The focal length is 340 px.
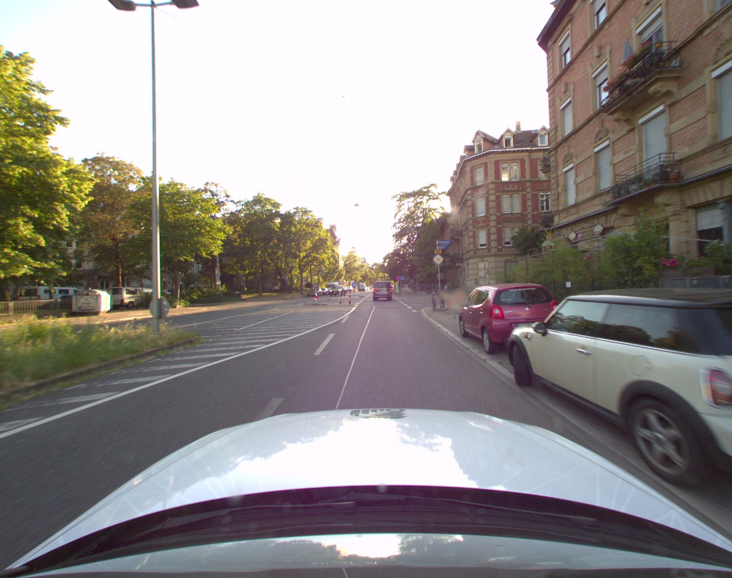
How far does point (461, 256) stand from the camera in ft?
155

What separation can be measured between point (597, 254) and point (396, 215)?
161 ft

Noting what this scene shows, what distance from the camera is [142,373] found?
5961 mm

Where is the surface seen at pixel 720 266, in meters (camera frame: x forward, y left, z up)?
(8.40, -9.09, 0.58)

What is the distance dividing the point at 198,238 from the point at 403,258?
138 ft

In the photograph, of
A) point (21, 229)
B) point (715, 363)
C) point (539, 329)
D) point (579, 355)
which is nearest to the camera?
point (715, 363)

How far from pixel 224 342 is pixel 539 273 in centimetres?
1342

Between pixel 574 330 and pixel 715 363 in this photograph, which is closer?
pixel 715 363

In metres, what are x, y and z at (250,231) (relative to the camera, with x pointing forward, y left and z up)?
(50.29, 17.11, 8.46)

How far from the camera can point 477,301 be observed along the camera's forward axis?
824 centimetres

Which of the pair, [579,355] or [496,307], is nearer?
[579,355]

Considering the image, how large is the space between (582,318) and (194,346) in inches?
323

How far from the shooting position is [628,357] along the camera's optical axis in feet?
9.51

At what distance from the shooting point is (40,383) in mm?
4919

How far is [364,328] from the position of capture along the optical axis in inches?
457

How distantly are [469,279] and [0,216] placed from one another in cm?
3891

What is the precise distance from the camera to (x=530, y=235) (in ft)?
101

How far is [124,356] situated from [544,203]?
39.5 m

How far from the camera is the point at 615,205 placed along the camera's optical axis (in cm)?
1376

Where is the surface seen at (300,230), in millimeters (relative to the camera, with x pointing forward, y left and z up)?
(54435, 10462, 9465)

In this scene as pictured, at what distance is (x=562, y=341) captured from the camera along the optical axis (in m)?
3.84

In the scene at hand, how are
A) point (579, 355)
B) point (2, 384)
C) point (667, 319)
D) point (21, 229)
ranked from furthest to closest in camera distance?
point (21, 229) > point (2, 384) > point (579, 355) > point (667, 319)
